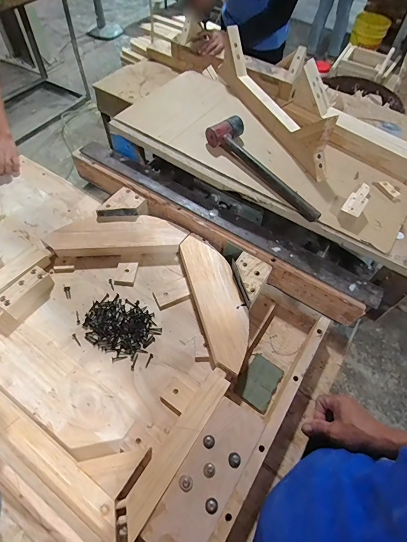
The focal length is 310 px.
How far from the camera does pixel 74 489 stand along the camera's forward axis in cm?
46.3

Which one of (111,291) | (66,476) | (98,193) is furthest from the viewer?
(98,193)

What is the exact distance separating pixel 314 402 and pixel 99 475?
15.56 inches

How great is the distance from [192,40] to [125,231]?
95.9 cm

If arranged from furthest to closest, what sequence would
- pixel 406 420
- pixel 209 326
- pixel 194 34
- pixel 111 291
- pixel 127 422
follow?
1. pixel 406 420
2. pixel 194 34
3. pixel 111 291
4. pixel 209 326
5. pixel 127 422

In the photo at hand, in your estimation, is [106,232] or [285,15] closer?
[106,232]

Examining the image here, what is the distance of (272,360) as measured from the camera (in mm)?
639

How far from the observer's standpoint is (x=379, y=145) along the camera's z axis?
70.5 cm

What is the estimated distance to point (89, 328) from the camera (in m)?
0.637

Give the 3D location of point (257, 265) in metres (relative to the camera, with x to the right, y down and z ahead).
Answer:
(0.115, -0.012, 0.666)

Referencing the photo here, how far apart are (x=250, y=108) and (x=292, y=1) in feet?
2.591

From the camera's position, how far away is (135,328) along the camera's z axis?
2.097ft

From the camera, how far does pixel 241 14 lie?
1.338 metres

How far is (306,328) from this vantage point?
0.688 metres

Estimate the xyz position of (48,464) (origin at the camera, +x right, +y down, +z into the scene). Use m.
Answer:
(-0.238, 0.297, 0.477)

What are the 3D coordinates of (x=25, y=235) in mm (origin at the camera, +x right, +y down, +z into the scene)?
(-431, -86, 756)

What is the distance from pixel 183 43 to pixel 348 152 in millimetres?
901

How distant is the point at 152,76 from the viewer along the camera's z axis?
129.2 centimetres

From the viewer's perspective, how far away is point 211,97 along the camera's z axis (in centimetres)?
85.7

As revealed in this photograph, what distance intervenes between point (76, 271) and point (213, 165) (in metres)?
0.395

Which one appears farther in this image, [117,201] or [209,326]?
[117,201]

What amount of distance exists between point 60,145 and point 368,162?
7.115ft

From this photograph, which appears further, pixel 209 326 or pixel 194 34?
pixel 194 34
